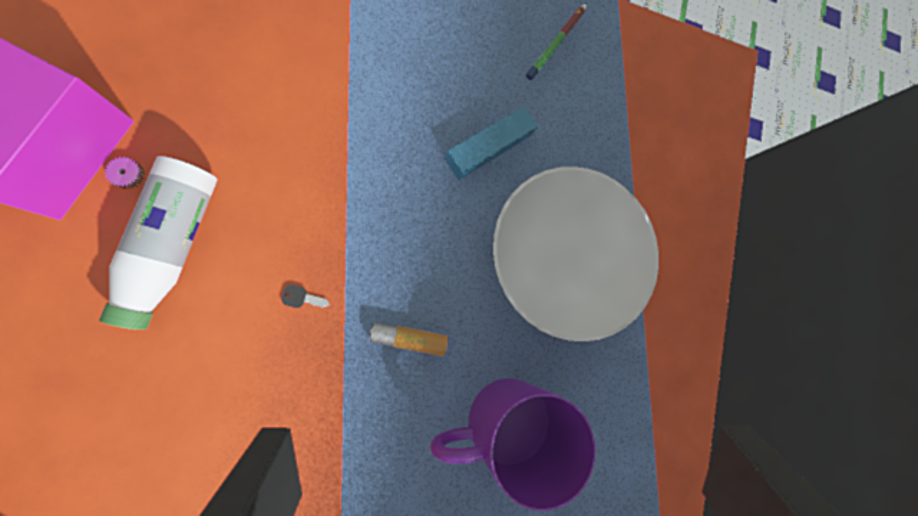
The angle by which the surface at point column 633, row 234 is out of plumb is 41 degrees.
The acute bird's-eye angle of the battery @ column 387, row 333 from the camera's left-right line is 12 degrees.
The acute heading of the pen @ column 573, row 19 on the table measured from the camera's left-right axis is 54 degrees.
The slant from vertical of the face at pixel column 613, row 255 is 61 degrees.
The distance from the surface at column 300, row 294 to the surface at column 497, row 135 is 22.7 centimetres.
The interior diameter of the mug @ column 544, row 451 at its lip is 7.5 centimetres.
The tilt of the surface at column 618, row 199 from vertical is 33 degrees.
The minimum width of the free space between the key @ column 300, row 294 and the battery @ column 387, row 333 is 4.2 centimetres.
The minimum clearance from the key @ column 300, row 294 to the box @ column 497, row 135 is 16.3 centimetres.
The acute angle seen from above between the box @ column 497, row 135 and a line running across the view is 34 degrees.
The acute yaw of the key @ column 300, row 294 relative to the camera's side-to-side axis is 14 degrees.
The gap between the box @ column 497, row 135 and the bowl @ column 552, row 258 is 4.1 centimetres.
